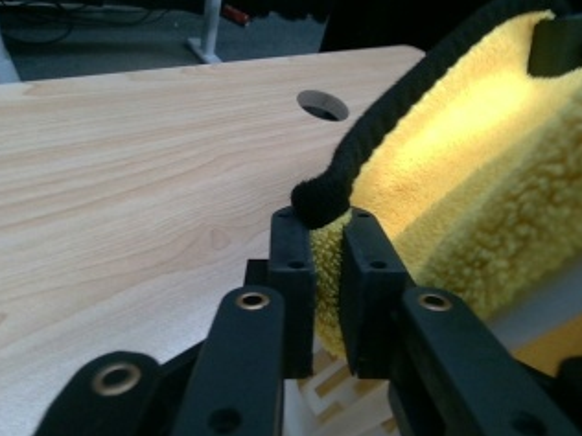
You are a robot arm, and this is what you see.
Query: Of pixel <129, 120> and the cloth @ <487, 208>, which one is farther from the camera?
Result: pixel <129, 120>
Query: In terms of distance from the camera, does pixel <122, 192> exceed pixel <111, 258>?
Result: Yep
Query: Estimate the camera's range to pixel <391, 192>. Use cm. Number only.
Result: 12.3
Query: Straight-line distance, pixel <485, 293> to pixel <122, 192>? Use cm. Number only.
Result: 20.3
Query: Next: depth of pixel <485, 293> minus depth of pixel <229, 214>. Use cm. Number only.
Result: -15.6
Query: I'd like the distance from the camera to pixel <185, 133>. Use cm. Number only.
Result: 28.3
